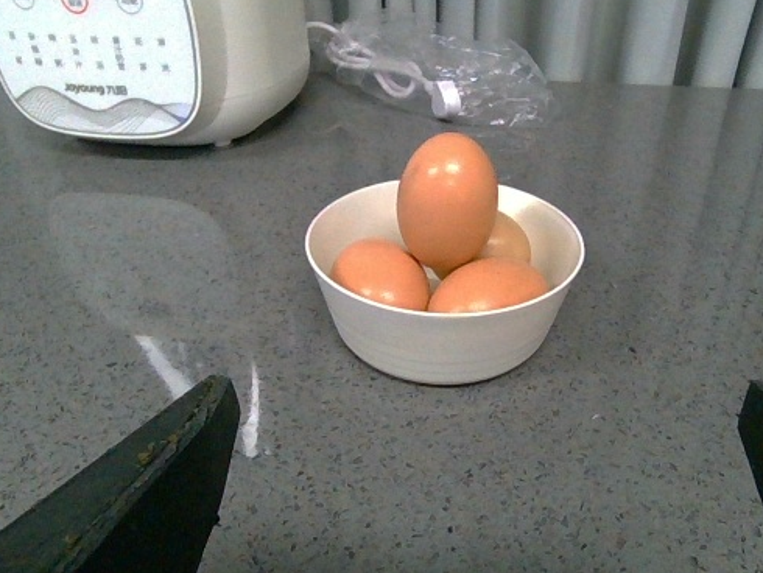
**How far past the fingertips, in the pointing direction, is the white bowl at <443, 335>? Reply in plain English.**
108 millimeters.

**Check the distance from my fingertips to the egg at <446, 198>. Reply in plain English.**
The gap is 158 millimeters.

**lateral delta fingertips to the white bowl at <443, 335>
Reply in plain English.**
3 millimeters to the left, approximately.

